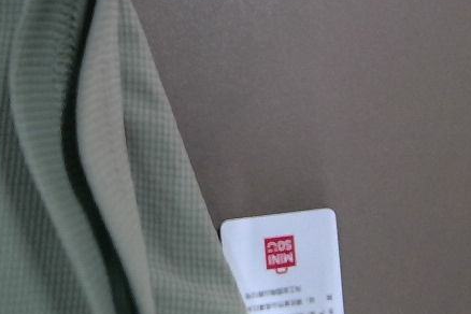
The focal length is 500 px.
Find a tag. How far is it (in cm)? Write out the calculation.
Location: (282, 256)
Edge pixels: (242, 296), (341, 285)
Size in the image = sqrt((341 - 242)^2 + (296 - 285)^2) = 100 px
Actual size ≈ 3.5 cm
Distance from the camera = focal length * actual size / size in the image = 500 * 3.5 / 100 = 17.5 cm
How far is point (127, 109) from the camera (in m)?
0.158
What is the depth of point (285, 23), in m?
0.174
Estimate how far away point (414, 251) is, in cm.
17.5
